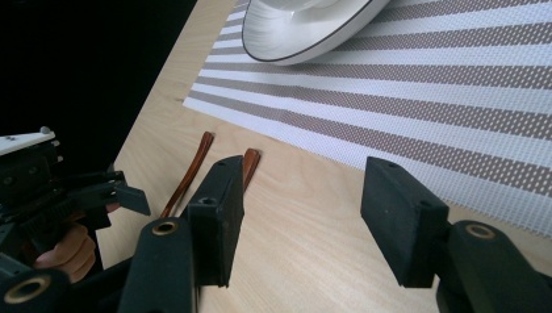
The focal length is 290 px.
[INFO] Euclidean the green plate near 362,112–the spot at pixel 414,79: Not found
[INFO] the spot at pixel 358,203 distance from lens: 16.6 centimetres
